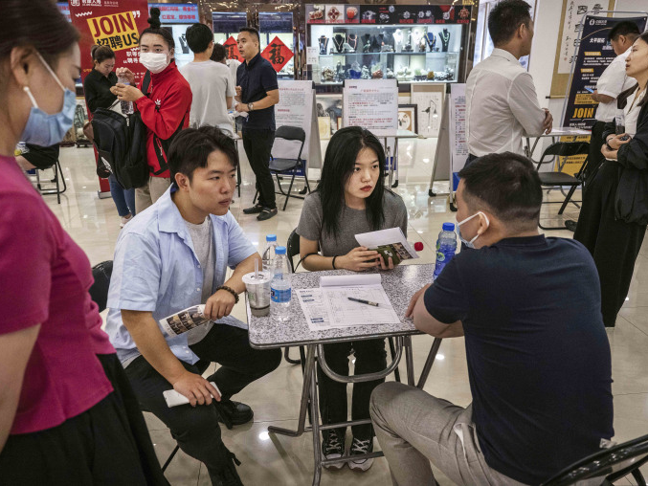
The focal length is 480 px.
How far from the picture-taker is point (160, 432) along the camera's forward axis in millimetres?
2336

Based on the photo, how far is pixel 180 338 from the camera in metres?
1.89

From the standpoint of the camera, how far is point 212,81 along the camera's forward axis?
15.0ft

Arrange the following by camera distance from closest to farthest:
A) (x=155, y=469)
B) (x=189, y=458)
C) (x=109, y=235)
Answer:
(x=155, y=469) → (x=189, y=458) → (x=109, y=235)

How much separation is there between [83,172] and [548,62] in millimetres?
6581

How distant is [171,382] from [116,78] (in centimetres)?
431

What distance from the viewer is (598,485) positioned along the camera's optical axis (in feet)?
4.36

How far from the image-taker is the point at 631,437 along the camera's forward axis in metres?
2.25

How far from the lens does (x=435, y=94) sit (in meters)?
8.42

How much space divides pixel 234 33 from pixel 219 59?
2.21 metres

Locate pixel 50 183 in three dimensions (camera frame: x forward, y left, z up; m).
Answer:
(6.43, 3.62, 0.79)

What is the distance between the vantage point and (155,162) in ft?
11.5

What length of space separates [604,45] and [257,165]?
168 inches

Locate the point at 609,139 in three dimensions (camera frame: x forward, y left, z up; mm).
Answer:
(2892, -1712, 623)

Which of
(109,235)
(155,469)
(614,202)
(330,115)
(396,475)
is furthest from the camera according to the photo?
(330,115)

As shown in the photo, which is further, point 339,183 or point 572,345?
point 339,183

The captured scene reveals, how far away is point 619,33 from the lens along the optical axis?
4679 millimetres

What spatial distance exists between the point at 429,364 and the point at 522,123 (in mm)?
2145

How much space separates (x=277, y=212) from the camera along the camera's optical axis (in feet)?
17.8

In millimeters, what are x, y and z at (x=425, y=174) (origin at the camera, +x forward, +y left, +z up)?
(7099, -1491, 1005)

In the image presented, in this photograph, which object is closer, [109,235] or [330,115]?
[109,235]

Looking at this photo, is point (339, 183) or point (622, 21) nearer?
point (339, 183)

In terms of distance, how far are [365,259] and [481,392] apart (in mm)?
807
